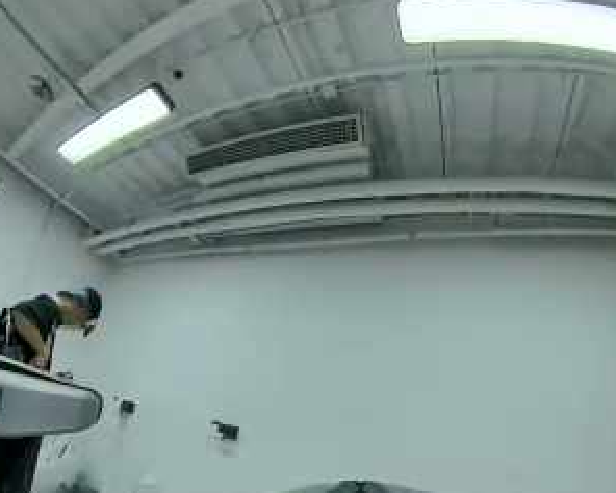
Q1. Can you tell if the point at (377,80) is closer to the camera than the point at (132,136)?
A1. Yes.

Q2. Find the distance between the point at (188,327) and the camera. Roughly is fine.
A2. 247 centimetres.

Q3. Depth of the point at (300,435) from the viewer? Roughly is fine.
A3. 161 centimetres.

